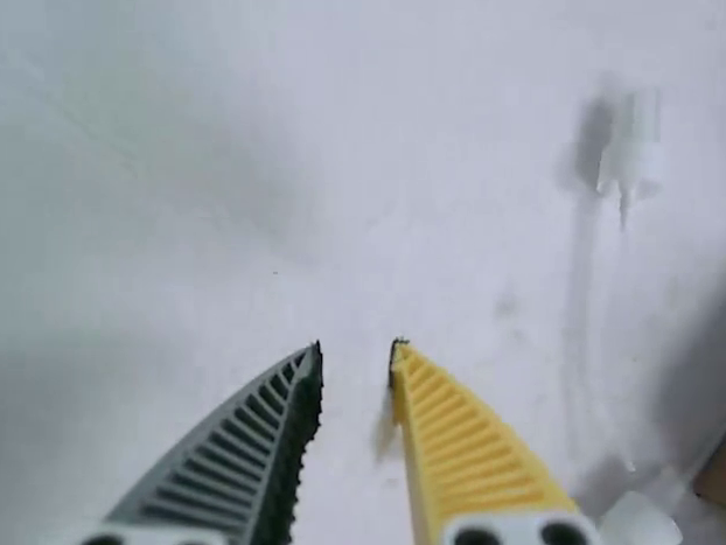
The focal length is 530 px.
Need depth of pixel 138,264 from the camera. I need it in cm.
19.7 centimeters.
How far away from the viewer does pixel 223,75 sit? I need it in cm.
21.0 centimeters.
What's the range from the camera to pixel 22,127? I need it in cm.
19.7 centimeters.
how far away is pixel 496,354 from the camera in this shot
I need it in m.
0.214 meters.
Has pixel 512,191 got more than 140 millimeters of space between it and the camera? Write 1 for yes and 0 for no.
1
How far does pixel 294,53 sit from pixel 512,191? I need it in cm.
10.7 centimeters.
